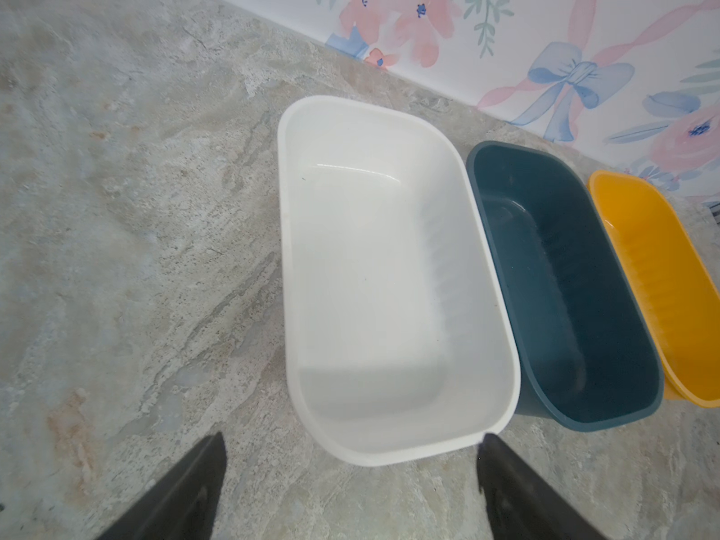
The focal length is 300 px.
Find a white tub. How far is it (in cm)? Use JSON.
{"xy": [404, 364], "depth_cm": 25.3}
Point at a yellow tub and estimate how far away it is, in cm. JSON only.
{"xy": [710, 375], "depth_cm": 33.9}
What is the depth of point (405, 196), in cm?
31.4
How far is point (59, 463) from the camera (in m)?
0.166
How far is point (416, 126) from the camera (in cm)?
27.0
